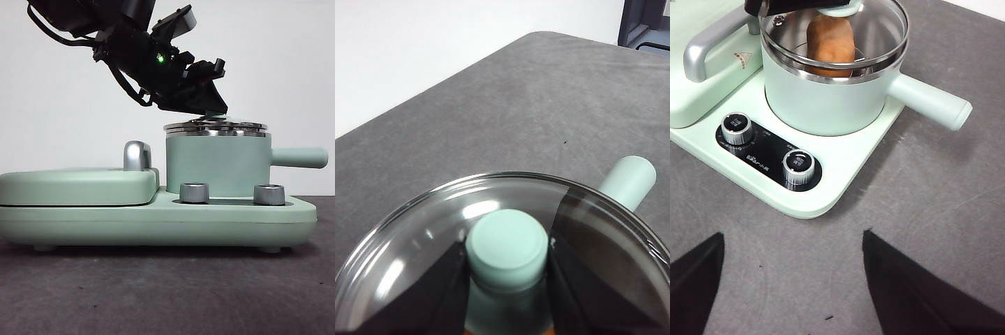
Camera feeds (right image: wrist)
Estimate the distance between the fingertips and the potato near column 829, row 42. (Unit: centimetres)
approximately 26.3 cm
